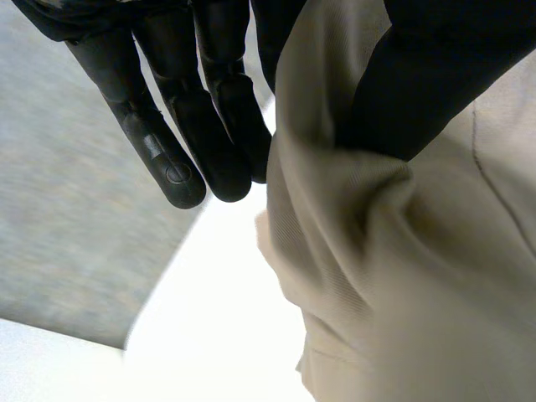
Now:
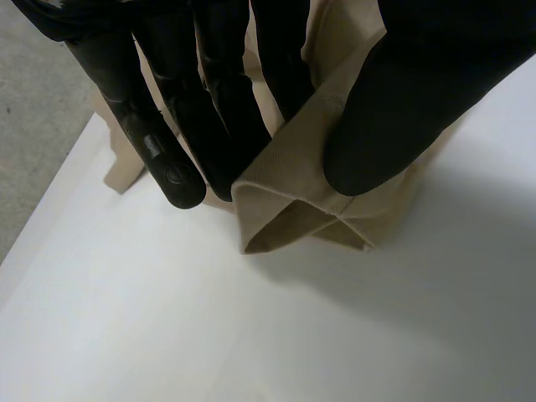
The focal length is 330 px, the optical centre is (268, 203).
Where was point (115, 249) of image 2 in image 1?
[286, 303]
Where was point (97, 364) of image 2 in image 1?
out of view
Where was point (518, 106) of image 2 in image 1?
out of view
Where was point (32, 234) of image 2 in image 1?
[182, 273]
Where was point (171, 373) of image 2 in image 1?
out of view
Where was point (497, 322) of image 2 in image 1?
out of view
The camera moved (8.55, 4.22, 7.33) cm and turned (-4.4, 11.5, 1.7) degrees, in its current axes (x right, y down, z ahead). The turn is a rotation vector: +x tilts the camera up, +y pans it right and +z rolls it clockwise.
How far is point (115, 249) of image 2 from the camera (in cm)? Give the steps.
In image 1: (286, 303)
Lens distortion: small
With the camera's turn undone = (286, 303) rotated by (4.4, -11.5, -1.7) degrees = (222, 277)
Disparity in x = 222 - 115 = 107 px
Pixels from centre = 222 - 268 = -46 px
Depth = (focal length * move right - pixels from centre * move ahead) / disparity = (330 * 8.55 - (-46) * 7.33) / 107 = (2821.5 - (-337.18)) / 107 = 3158.68 / 107 = 29.5 cm
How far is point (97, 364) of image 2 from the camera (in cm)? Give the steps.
In image 1: out of view, so can't triangulate
Estimated depth ≈ 23.0 cm
